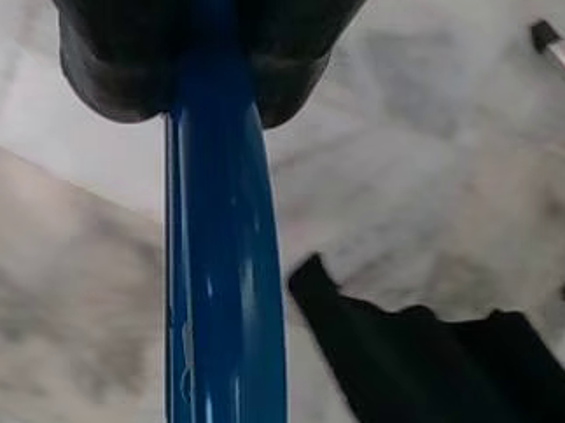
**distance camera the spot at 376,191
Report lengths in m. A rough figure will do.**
approx. 0.89 m

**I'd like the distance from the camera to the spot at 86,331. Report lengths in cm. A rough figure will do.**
approx. 84 cm

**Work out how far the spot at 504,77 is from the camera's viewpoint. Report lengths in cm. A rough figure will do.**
approx. 88 cm

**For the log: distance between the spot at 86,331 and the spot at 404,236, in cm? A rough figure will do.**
approx. 42 cm

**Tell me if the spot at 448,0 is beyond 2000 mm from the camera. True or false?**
false

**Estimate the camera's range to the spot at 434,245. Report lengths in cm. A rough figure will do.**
approx. 97 cm

